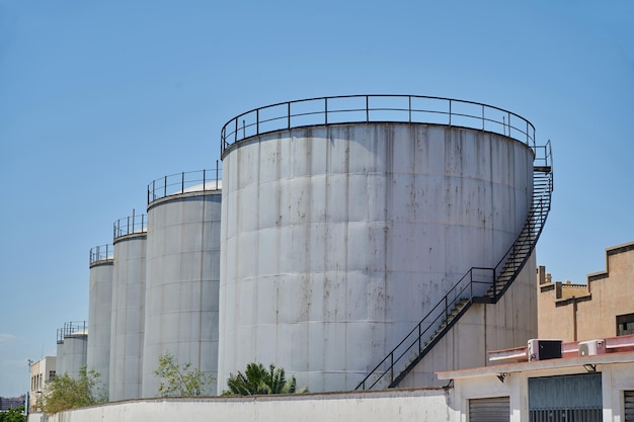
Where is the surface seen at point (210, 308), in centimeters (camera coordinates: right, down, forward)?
(-510, 464, 5147)

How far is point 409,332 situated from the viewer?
119ft

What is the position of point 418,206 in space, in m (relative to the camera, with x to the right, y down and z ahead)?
(3.49, -0.14, 37.00)

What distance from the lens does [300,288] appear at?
1465 inches

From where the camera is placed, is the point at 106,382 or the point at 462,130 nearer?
the point at 462,130

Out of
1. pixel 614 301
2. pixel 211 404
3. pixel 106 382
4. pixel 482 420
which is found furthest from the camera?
pixel 106 382

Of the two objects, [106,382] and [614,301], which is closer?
[614,301]

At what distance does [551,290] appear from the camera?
60.3 meters

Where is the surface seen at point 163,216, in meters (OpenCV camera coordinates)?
(-7.61, 0.25, 53.53)

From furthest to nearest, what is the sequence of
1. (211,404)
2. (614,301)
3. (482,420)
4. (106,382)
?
(106,382), (614,301), (211,404), (482,420)

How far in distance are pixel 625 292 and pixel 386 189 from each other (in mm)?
16483

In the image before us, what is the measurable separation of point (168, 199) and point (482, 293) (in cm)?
2087

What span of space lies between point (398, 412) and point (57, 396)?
41172 millimetres

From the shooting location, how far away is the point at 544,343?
23.8 meters

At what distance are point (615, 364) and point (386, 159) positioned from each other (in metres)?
17.1

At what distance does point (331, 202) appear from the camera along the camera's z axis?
3722 centimetres

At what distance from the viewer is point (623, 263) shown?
4784 cm

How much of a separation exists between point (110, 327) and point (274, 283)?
33.9 metres

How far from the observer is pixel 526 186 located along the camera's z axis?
40.4 metres

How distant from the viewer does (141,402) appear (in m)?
40.3

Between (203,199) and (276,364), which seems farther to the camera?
(203,199)

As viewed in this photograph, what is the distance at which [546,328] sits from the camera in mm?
58750

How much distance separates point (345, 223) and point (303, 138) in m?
3.54
